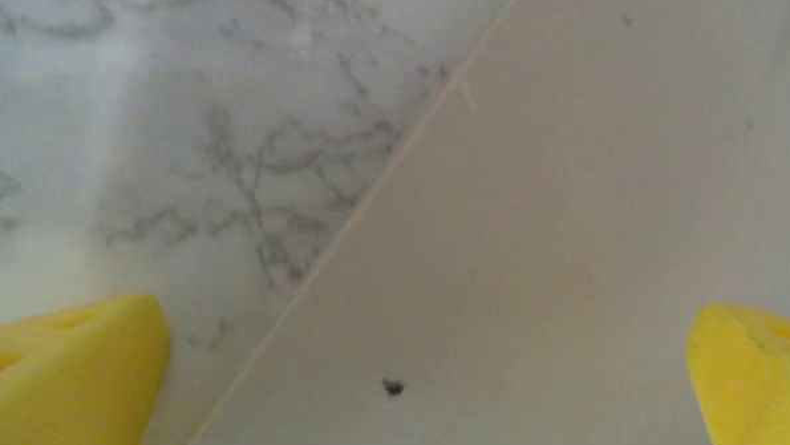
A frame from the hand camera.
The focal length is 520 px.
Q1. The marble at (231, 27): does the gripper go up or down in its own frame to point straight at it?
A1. up

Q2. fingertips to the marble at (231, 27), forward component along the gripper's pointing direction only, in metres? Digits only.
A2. 0.024

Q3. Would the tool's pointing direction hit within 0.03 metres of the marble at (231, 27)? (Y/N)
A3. N

